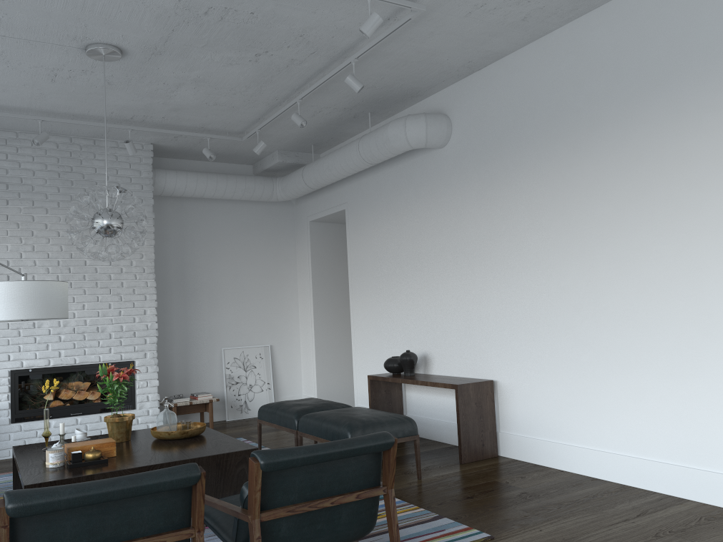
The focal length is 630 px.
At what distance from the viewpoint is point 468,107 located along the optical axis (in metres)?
5.51

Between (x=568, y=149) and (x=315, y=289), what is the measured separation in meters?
4.28

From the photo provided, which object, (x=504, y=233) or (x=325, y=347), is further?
(x=325, y=347)

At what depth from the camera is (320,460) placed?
253 cm

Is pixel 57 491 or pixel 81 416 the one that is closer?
pixel 57 491

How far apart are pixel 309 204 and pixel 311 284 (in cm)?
103

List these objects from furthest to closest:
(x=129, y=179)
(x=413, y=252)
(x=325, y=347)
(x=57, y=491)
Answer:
(x=325, y=347) → (x=129, y=179) → (x=413, y=252) → (x=57, y=491)

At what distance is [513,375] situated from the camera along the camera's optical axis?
5.06 metres

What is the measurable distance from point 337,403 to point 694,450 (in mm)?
2715

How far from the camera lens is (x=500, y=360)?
17.0 feet

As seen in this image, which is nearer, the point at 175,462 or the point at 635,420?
the point at 175,462

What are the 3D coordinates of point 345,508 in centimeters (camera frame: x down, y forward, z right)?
(101, 269, -7)

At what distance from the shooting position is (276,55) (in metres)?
4.87

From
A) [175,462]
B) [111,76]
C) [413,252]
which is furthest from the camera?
[413,252]

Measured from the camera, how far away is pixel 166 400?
4541 millimetres

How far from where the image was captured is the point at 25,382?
621 cm

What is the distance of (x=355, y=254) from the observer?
717 cm

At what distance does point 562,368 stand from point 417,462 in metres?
1.26

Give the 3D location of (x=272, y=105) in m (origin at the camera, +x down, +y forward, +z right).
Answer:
(-1.57, 6.00, -0.85)

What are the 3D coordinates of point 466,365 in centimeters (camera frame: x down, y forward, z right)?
(83, 555, 92)

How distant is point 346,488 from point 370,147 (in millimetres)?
3987

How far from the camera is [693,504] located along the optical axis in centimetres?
372

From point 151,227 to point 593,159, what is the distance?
15.4 feet
